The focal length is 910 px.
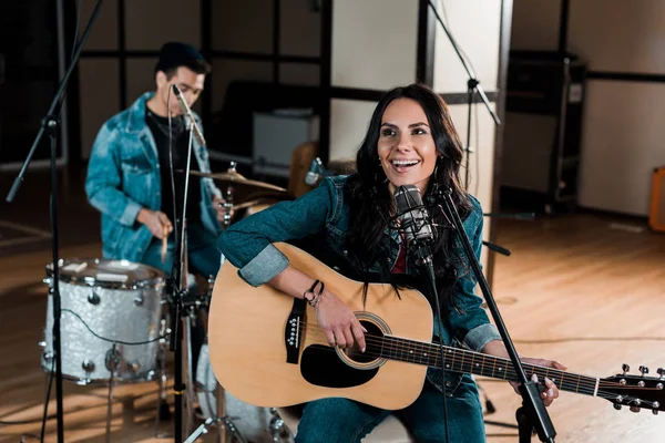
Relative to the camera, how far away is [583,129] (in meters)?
7.62

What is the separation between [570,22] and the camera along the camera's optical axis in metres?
7.58

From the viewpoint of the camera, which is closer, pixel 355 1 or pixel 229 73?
pixel 355 1

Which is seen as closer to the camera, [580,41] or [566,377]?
[566,377]

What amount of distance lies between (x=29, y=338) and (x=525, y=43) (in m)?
5.23

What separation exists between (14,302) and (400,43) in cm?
244

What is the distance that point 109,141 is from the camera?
3.59 m

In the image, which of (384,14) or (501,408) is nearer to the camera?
(501,408)

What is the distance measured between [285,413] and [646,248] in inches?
188

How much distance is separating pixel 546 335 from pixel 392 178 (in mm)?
2537

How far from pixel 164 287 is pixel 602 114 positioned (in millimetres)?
5297

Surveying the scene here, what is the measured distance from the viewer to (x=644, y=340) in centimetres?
456

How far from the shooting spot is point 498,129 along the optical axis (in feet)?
15.5

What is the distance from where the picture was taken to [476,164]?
15.3 feet

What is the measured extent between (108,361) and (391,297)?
1255 mm

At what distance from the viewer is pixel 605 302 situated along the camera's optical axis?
17.0ft

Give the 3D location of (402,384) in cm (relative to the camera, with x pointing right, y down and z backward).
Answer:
(17, 41, -226)

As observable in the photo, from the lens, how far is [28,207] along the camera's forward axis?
23.6 ft

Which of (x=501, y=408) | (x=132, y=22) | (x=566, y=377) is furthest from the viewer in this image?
(x=132, y=22)

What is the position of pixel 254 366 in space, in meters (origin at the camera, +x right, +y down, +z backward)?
(-0.20, 0.37, -2.31)

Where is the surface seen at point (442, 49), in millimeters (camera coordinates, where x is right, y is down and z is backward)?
(531, -830, -4375)

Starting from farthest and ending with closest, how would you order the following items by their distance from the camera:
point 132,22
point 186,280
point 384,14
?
point 132,22, point 384,14, point 186,280

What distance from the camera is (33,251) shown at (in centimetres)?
589
